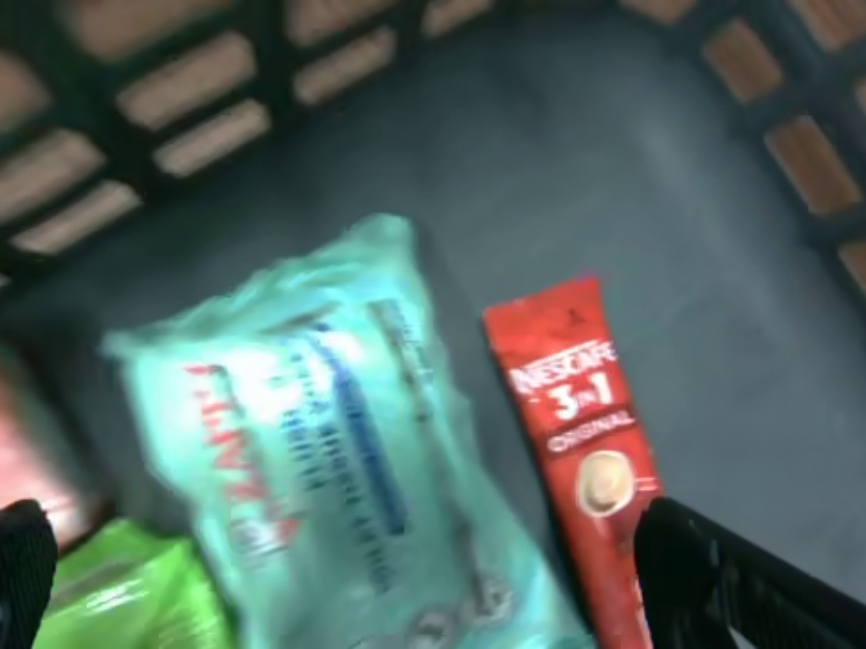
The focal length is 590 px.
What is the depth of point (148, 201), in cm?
15.3
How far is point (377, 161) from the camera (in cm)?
16.4
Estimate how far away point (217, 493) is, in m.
0.131
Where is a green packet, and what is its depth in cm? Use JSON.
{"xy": [132, 595], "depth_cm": 13.5}
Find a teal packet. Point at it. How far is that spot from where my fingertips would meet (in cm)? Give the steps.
Where the fingertips would meet: at (342, 533), depth ≈ 9.5 cm
Teal packet: at (300, 404), depth ≈ 12.9 cm
Ahead = object depth - fingertip depth = 12.9 - 9.5 = 3.4 cm
Right of the fingertips ≈ -1.0 cm
Down from the fingertips ≈ -1.6 cm
Straight-line distance = √(ahead² + right² + down²) = √(3.4² + (-1.0)² + (-1.6)²) = 3.9 cm
